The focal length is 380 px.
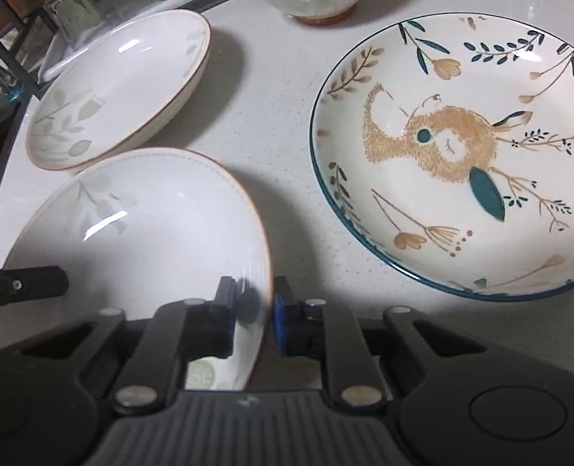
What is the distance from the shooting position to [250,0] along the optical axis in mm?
332

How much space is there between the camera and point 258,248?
147 mm

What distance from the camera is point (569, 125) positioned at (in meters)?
0.17

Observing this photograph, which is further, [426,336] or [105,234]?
[105,234]

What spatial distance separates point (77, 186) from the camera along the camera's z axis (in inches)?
7.72

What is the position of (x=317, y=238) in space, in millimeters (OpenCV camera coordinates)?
(15, 3, 195)

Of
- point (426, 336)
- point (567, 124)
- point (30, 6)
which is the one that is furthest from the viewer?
point (30, 6)

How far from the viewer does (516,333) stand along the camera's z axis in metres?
0.14

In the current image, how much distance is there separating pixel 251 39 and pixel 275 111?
99 mm

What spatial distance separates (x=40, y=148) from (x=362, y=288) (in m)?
0.28

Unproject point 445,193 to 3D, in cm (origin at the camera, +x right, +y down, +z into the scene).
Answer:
(7.9, -1.8, 17.8)

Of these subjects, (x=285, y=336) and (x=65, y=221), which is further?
(x=65, y=221)

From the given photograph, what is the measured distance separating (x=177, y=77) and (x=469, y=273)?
25.7 centimetres

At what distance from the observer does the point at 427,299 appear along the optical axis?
0.17m

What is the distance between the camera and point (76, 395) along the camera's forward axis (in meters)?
0.05

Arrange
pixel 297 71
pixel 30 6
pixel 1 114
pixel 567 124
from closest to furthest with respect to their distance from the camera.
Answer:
pixel 567 124 → pixel 297 71 → pixel 30 6 → pixel 1 114

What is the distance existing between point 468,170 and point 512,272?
0.06 m

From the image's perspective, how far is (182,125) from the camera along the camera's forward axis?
0.27 meters

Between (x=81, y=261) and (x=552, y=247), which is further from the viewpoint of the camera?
(x=81, y=261)

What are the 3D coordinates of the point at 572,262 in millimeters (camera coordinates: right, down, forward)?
(127, 17, 134)

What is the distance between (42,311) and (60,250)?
38 mm

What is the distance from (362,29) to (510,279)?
21.8 centimetres

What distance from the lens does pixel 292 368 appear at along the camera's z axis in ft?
0.51
